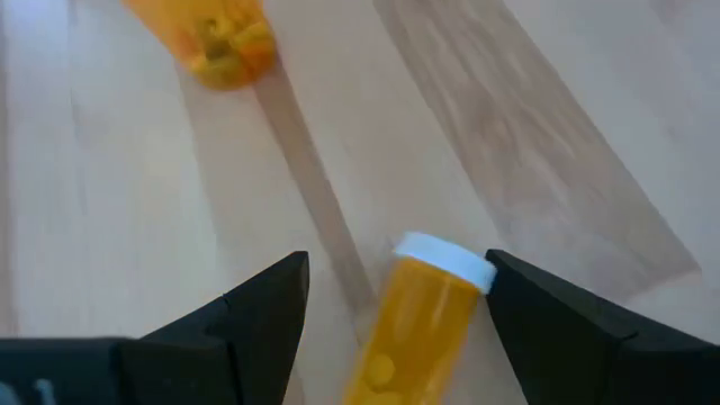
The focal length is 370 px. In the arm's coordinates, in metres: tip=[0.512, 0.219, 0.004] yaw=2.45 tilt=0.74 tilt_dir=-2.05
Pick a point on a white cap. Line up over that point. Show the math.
White cap: pixel (421, 246)
Where the gripper would land: (400, 266)
Error right in the picture ~ 0.007 m
Error up in the picture ~ 0.002 m
Picture right, in the arm's axes = (cos(yaw), sin(yaw)) = (cos(2.45), sin(2.45)) = (-0.770, 0.638)
Picture up, in the arm's axes = (-sin(yaw), cos(yaw)) = (-0.638, -0.770)
Move = error right * picture right + error up * picture up = 0.007 * (-0.770, 0.638) + 0.002 * (-0.638, -0.770) = (-0.007, 0.003) m
Goal = tip + move = (0.512, 0.219) + (-0.007, 0.003) = (0.505, 0.222) m
Distance to move = sqrt((-0.007)**2 + 0.003**2) = 0.008 m
Already lined up (within 0.02 m)? 0.008 < 0.02, so yes
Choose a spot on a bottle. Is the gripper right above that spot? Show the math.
Bottle: pixel (443, 276)
Where the gripper would land: (400, 266)
Error right in the picture ~ 0.012 m
Error up in the picture ~ -0.005 m
Picture right, in the arm's axes = (cos(yaw), sin(yaw)) = (cos(2.45), sin(2.45)) = (-0.770, 0.638)
Picture up, in the arm's axes = (-sin(yaw), cos(yaw)) = (-0.638, -0.770)
Move = error right * picture right + error up * picture up = 0.012 * (-0.770, 0.638) + (-0.005) * (-0.638, -0.770) = (-0.006, 0.012) m
Goal = tip + move = (0.512, 0.219) + (-0.006, 0.012) = (0.506, 0.231) m
Distance to move = sqrt((-0.006)**2 + 0.012**2) = 0.013 m
Lined up (within 0.02 m)? 0.013 < 0.02, so yes
